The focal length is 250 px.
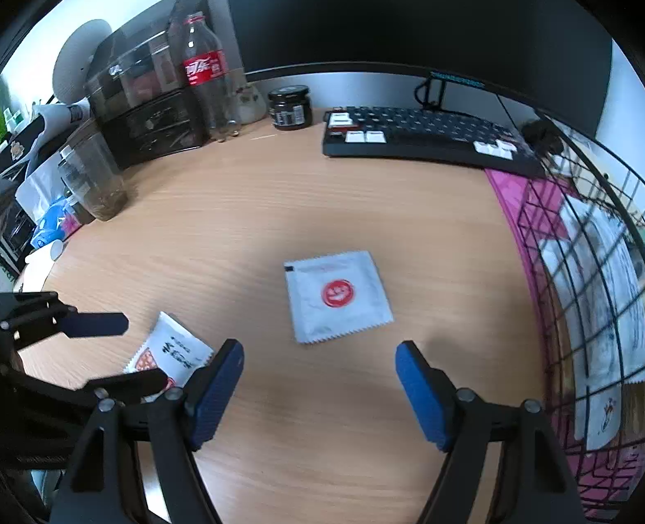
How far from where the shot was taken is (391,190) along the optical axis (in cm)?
24.1

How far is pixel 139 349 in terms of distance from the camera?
15.3 centimetres

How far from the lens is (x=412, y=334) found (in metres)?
0.150

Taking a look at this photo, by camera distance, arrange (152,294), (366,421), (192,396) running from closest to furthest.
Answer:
(192,396), (366,421), (152,294)

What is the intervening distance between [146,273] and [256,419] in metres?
0.176

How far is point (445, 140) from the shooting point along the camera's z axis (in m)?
0.265

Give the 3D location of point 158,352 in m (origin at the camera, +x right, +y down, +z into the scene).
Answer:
(-0.123, 0.067, 0.152)

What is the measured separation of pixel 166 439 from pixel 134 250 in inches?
9.96

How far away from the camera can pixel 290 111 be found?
333mm

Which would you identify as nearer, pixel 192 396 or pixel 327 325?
pixel 192 396

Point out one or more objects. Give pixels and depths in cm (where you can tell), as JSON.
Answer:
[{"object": "clear jar", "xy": [94, 181]}, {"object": "black wire basket", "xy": [587, 283]}, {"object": "black keyboard", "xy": [423, 136], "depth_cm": 27.2}, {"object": "cola bottle", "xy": [204, 73], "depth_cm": 26.2}, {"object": "pink mat", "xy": [521, 201], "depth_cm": 20.6}, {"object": "red round logo", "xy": [338, 294], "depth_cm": 17.2}]

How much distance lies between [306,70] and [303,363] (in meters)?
0.325

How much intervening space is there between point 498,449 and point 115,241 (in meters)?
0.425

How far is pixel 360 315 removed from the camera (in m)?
0.161

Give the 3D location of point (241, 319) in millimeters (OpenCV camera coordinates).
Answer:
(-56, 40, 167)

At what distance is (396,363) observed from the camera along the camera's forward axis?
115 millimetres

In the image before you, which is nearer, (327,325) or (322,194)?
(327,325)

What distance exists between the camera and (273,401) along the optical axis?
0.131 meters
